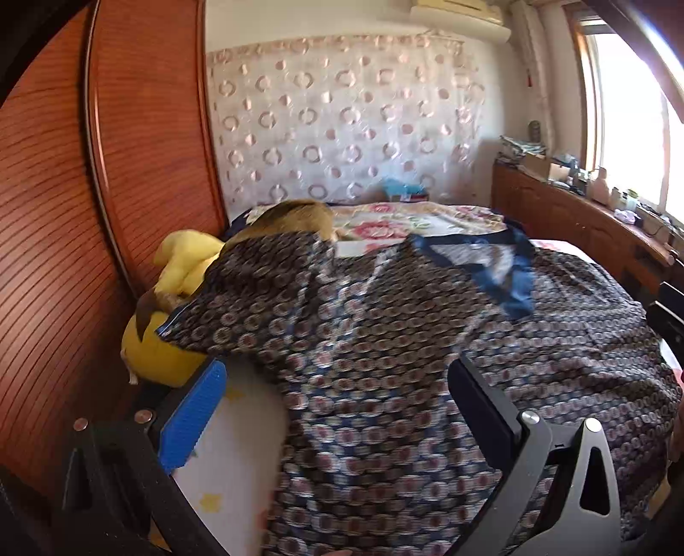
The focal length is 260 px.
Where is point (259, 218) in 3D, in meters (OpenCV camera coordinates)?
(-0.128, -0.114, 0.422)

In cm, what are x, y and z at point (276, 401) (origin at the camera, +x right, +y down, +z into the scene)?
(-4.7, 9.3, 19.5)

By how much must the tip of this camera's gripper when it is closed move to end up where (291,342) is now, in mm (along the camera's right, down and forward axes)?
(-36, 12, 83)

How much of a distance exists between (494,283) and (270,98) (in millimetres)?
1972

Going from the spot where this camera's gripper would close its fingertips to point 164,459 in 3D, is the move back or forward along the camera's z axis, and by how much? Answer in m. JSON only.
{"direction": "back", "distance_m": 0.078}

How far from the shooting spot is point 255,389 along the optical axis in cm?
20.6

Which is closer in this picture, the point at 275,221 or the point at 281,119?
the point at 275,221

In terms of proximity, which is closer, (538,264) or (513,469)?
(513,469)

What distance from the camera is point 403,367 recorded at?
20.9 cm

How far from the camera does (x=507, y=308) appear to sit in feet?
0.834

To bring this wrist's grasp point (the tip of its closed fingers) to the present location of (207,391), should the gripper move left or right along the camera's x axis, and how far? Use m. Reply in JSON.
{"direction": "left", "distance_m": 0.049}

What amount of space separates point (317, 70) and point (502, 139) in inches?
59.04

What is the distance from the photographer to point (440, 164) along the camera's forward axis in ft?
5.826

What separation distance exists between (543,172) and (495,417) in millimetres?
1916

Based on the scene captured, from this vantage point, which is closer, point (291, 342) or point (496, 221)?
point (291, 342)

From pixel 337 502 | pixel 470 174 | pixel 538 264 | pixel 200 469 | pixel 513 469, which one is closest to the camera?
pixel 513 469

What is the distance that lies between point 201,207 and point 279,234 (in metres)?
0.852

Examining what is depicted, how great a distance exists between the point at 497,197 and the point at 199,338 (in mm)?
2276

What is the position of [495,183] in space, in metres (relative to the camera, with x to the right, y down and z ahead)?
(1.328, -0.853, 1.775)

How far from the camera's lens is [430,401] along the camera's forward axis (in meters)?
0.170

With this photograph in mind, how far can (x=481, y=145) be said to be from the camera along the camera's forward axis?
1.656 meters

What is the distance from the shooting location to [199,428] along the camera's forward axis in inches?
3.05

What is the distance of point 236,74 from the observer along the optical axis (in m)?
1.400

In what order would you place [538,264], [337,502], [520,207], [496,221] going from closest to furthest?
[337,502] < [538,264] < [496,221] < [520,207]

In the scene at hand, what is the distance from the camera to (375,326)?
258 mm

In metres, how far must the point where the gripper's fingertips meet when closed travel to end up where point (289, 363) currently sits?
0.079
